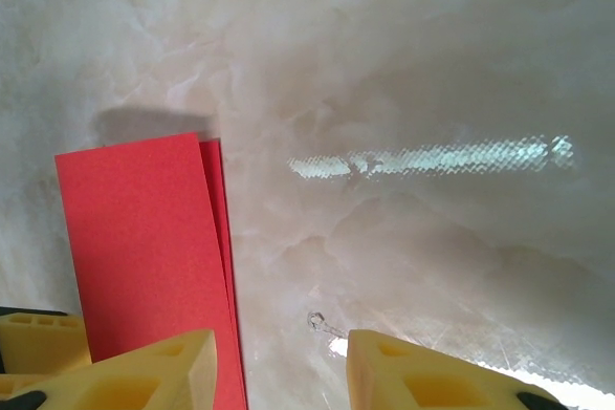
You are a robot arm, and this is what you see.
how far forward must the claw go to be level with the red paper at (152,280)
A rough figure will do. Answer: It's 7 centimeters.
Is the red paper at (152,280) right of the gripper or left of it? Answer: Left!
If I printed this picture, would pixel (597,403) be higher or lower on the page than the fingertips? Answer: Pixel (597,403) is lower in the picture.
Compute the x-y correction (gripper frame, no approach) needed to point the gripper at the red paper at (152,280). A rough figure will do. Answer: Move 5 centimeters to the left and 4 centimeters down.
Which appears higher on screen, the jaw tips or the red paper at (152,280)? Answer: The red paper at (152,280) is higher in the photo.
